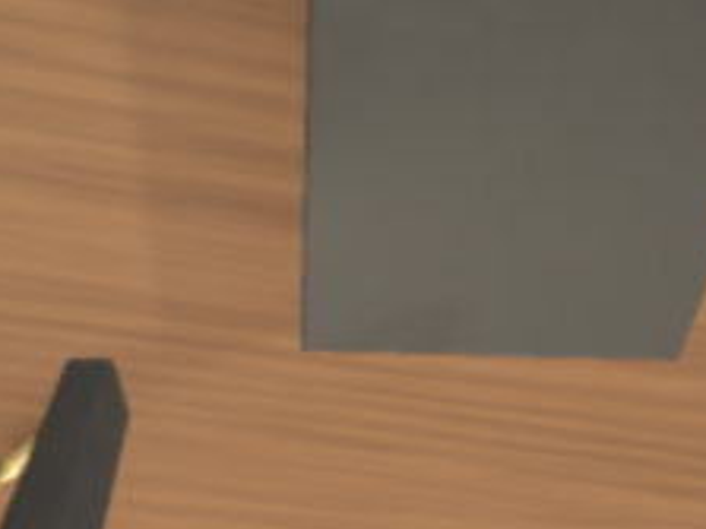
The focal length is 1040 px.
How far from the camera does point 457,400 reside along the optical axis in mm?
215

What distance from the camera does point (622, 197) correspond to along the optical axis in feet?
0.481

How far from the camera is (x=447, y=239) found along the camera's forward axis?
153 millimetres

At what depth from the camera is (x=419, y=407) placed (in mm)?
216

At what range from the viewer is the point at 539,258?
6.12 inches
